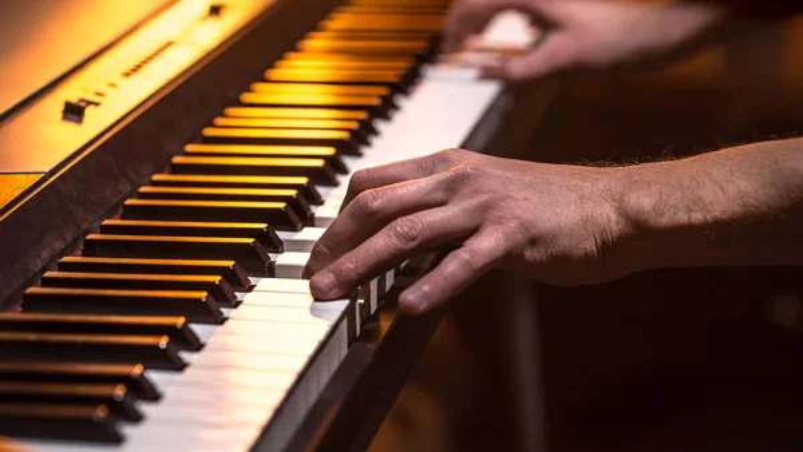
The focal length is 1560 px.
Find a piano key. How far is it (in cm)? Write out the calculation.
Location: (125, 304)
Opposite edges: (23, 298), (218, 306)
Span in the image = √((218 - 23)² + (306 - 298)²) = 195 px
True span ≈ 8.3 cm
Distance from the camera = focal length × true span / span in the image = 1560 × 8.3 / 195 = 66.4 cm
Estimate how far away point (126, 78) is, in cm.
80.1
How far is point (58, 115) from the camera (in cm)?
75.3
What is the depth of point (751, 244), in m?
0.750
